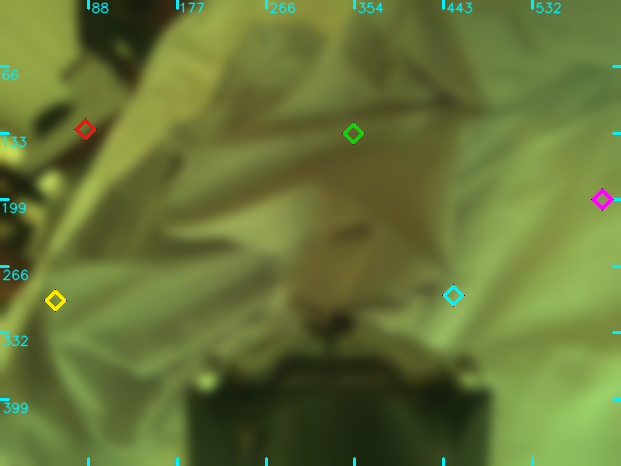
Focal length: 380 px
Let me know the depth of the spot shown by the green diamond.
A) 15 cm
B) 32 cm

B)

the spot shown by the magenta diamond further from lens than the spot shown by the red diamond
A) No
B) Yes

A)

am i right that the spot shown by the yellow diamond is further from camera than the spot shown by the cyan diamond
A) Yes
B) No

A)

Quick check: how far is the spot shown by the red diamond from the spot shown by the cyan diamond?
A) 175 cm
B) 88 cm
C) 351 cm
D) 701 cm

C)

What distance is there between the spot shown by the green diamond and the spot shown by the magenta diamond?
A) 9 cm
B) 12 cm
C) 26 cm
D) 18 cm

D)

